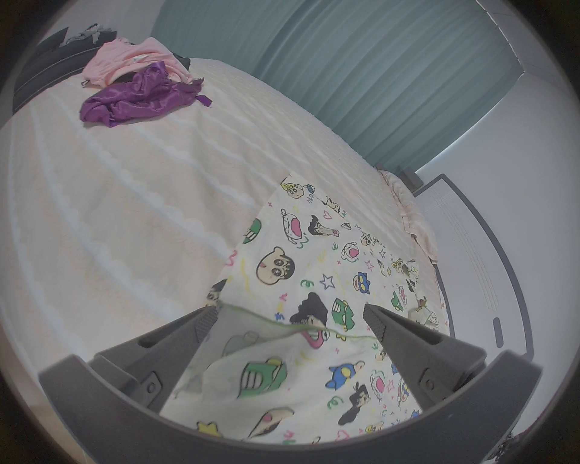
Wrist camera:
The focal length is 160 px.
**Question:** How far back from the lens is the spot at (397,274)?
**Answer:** 36.7 cm

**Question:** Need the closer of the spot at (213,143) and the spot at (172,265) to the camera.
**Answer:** The spot at (172,265)

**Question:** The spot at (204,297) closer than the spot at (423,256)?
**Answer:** Yep

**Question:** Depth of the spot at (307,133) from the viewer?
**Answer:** 55.1 cm

